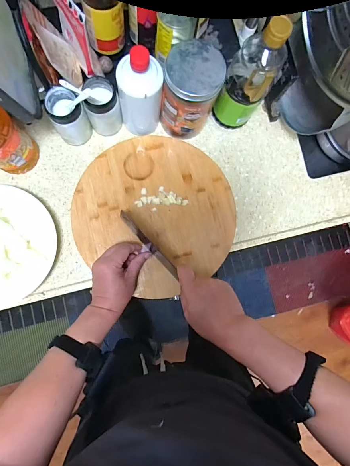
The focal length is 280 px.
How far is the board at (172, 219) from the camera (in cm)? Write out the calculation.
Edges: (70, 217), (236, 217)
True size ~ 33.4 cm
Apparent size = 236 - 70 = 166 px
Depth = focal length * true size / apparent size = 280 * 33.4 / 166 = 56.3 cm
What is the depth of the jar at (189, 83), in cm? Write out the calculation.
Edges: (209, 42), (167, 133)
True size ~ 18.7 cm
Apparent size = sqrt((209 - 167)**2 + (133 - 42)**2) = 100 px
Depth = focal length * true size / apparent size = 280 * 18.7 / 100 = 52.4 cm
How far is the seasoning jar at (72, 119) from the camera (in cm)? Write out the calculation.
Edges: (53, 86), (81, 145)
True size ~ 12.2 cm
Apparent size = sqrt((81 - 53)**2 + (145 - 86)**2) = 65 px
Depth = focal length * true size / apparent size = 280 * 12.2 / 65 = 52.6 cm
